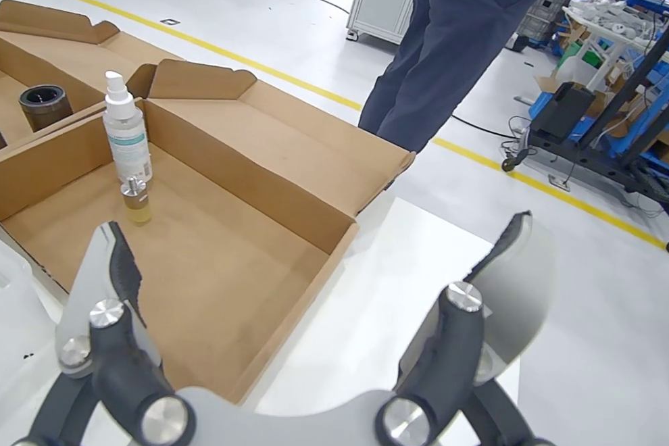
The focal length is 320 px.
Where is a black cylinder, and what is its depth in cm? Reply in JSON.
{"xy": [45, 103], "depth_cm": 37.0}
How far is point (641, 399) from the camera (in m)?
0.919
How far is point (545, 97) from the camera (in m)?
1.798
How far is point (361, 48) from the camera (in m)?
2.576
